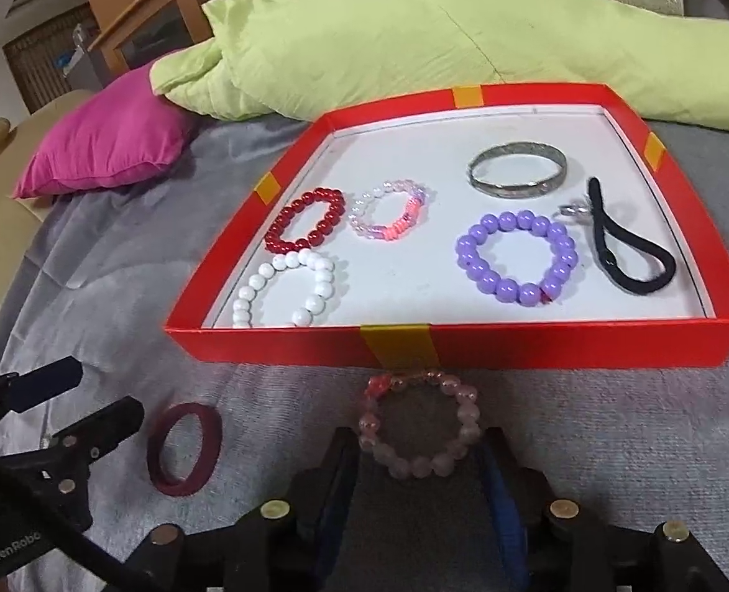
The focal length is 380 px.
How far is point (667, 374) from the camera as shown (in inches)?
4.19

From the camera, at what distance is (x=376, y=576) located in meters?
0.099

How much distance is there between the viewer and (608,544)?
0.052 m

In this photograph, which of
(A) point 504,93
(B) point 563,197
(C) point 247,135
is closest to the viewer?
(B) point 563,197

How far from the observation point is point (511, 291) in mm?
148

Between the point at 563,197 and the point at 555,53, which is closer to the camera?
the point at 563,197

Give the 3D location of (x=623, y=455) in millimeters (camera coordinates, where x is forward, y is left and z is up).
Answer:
(95, -84, -51)

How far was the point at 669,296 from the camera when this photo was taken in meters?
0.124

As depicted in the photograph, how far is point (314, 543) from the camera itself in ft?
0.224

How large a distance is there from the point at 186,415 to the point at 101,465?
0.079 meters

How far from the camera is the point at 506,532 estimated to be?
70 mm

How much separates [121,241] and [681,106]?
642mm

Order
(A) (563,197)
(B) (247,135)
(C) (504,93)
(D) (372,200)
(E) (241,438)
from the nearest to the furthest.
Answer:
(E) (241,438) < (A) (563,197) < (D) (372,200) < (C) (504,93) < (B) (247,135)

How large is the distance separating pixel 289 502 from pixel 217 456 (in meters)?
0.091

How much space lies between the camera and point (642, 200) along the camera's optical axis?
0.552 ft

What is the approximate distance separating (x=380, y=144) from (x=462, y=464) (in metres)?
0.271

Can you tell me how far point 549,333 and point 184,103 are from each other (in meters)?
0.550

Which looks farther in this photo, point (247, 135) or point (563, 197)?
point (247, 135)

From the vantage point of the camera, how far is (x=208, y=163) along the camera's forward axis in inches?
20.52

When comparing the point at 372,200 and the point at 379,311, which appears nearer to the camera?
the point at 379,311

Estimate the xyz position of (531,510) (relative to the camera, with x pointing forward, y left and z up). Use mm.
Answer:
(68, -35, -47)

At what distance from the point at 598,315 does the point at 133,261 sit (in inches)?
16.37

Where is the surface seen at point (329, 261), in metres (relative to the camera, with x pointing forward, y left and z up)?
(0.205, 0.019, 0.019)
